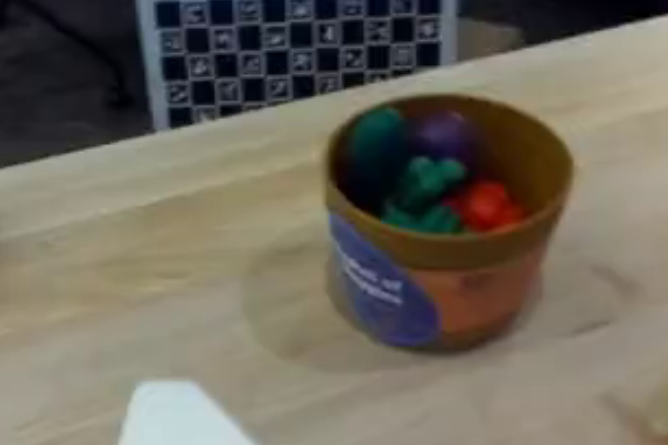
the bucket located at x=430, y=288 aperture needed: 120 mm
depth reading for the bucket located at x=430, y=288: 428 mm
